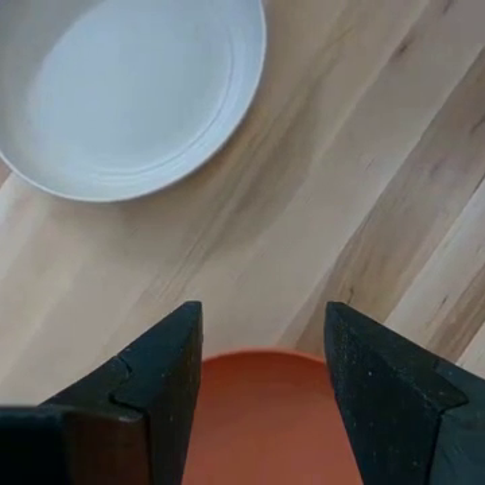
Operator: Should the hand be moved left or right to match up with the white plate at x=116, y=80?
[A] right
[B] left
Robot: B
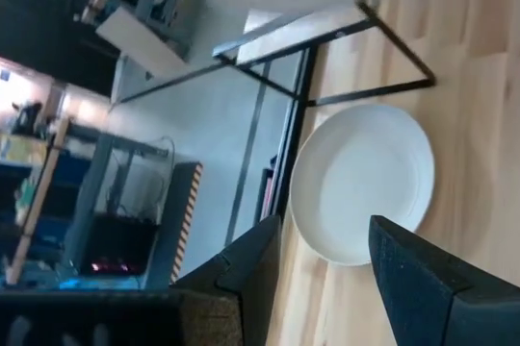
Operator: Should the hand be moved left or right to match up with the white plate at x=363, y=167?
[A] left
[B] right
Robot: B
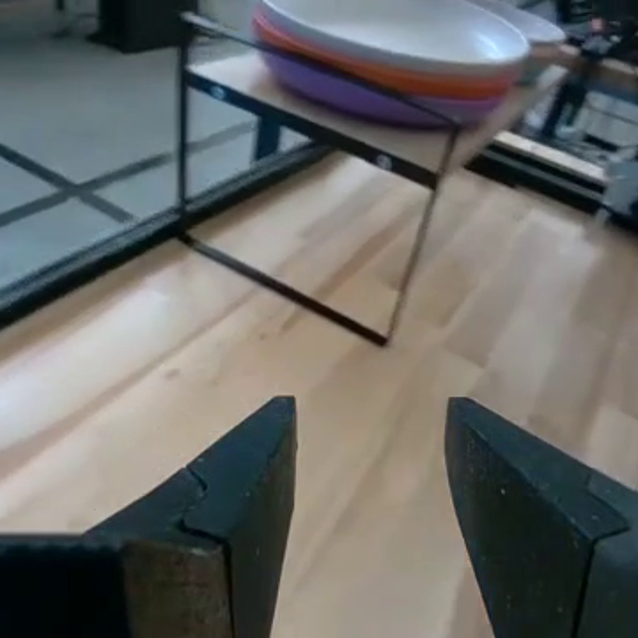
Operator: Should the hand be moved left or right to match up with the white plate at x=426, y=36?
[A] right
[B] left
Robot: A
